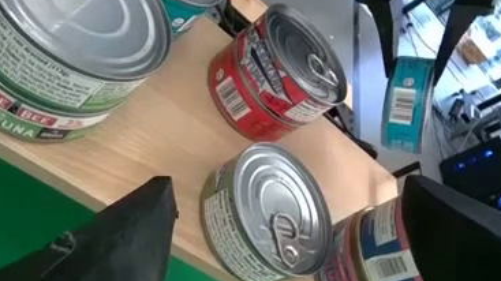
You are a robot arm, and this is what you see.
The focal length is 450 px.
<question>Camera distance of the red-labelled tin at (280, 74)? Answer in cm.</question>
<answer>29.1 centimetres</answer>
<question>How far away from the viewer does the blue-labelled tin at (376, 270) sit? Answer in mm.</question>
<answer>276 millimetres</answer>
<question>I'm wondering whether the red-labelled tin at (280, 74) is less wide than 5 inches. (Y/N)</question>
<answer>Y</answer>
